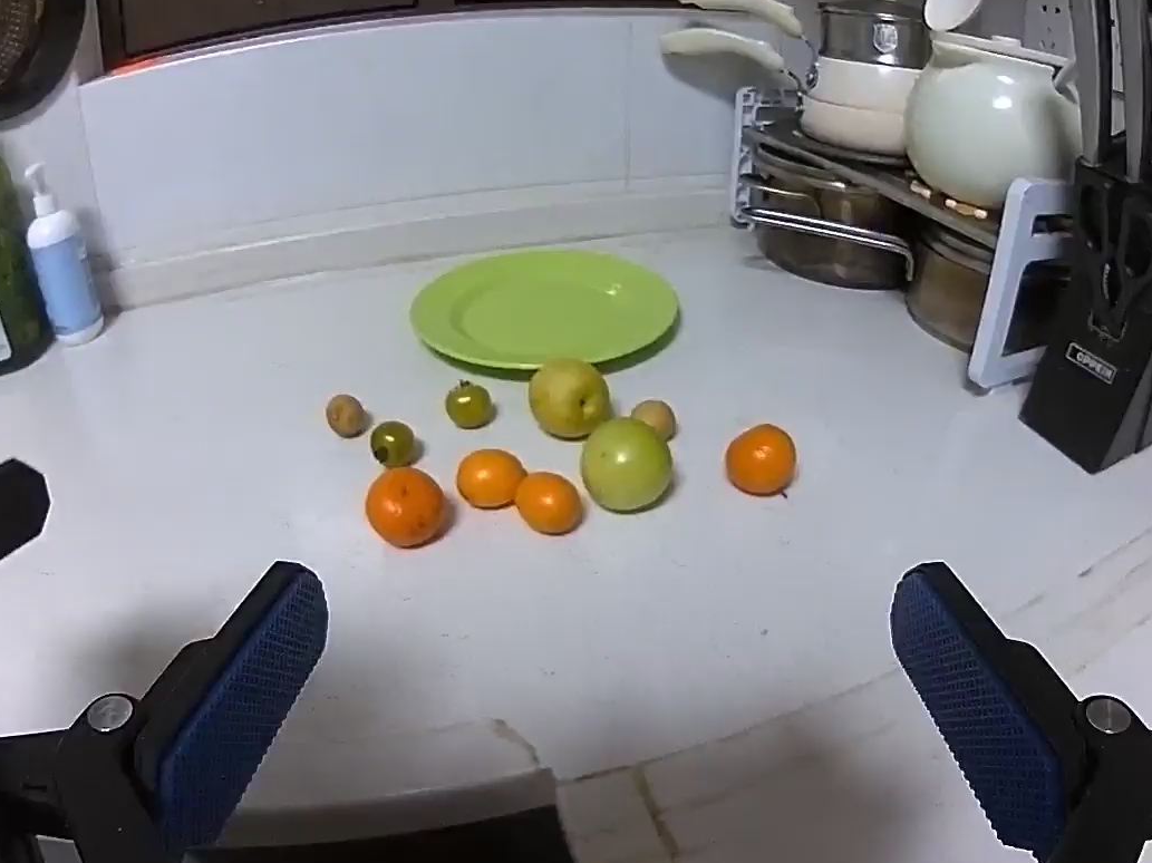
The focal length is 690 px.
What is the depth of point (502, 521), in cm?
37.0
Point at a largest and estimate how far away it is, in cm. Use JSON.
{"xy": [406, 506], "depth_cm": 33.6}
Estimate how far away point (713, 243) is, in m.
0.760
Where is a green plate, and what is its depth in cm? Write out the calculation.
Location: (545, 308)
Opposite edges: (411, 325), (677, 297)
Size in the image = sqrt((677 - 411)^2 + (325 - 297)^2) = 267 px
Physical size: about 22.3 cm
Depth = focal length * physical size / size in the image = 690 * 22.3 / 267 = 57.6 cm
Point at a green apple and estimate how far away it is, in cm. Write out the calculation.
Location: (626, 464)
Opposite edges: (618, 417), (635, 513)
Size in the image = sqrt((635 - 618)^2 + (513 - 417)^2) = 97 px
Physical size: about 5.3 cm
Depth = focal length * physical size / size in the image = 690 * 5.3 / 97 = 37.7 cm
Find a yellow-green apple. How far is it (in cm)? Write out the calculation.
Location: (570, 397)
Opposite edges: (533, 416), (604, 380)
Size in the image = sqrt((604 - 533)^2 + (416 - 380)^2) = 80 px
Physical size: about 5.0 cm
Depth = focal length * physical size / size in the image = 690 * 5.0 / 80 = 43.1 cm
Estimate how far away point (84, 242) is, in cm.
53.3
